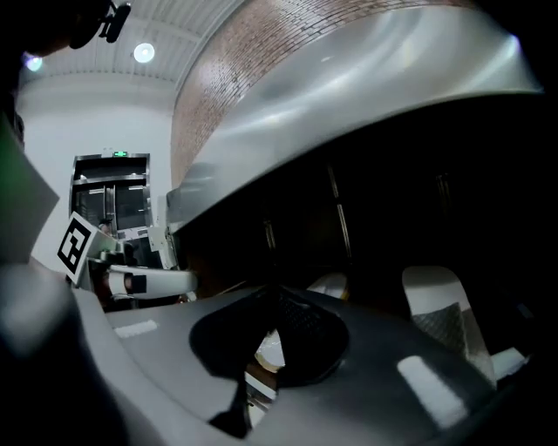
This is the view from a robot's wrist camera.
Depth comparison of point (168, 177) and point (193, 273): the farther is point (168, 177).
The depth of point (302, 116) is 6.4 cm.
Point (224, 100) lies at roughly 97.3 cm from the camera.
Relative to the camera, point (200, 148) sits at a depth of 136.5 cm.
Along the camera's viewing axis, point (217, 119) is 106.5 cm out.
